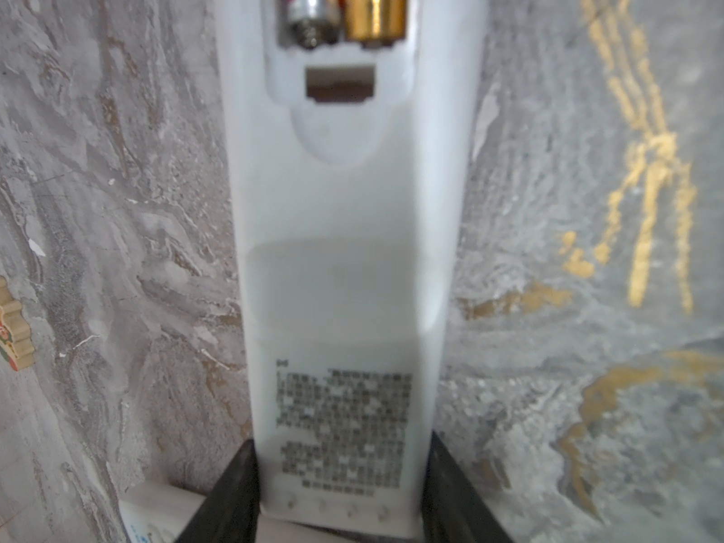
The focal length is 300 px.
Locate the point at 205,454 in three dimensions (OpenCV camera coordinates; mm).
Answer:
(-77, 83, 141)

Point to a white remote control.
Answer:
(345, 235)

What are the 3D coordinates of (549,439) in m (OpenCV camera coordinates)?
(0.049, 0.041, 0.083)

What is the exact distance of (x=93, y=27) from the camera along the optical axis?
3.72 inches

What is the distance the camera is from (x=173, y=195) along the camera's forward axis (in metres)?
0.10

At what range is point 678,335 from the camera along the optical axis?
0.07 m

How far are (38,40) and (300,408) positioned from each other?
0.504 feet

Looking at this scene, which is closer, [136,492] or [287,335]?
[287,335]

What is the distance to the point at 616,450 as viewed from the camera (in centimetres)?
7.9

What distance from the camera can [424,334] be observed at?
6.6 centimetres

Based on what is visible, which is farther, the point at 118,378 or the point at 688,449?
the point at 118,378

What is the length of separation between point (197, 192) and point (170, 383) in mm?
88

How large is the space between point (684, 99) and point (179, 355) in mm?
164

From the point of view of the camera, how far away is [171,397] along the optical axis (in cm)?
13.7

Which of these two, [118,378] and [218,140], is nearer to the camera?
[218,140]

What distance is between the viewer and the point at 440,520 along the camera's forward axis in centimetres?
7.6

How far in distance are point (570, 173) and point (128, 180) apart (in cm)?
13.7

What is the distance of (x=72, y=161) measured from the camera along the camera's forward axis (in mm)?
115
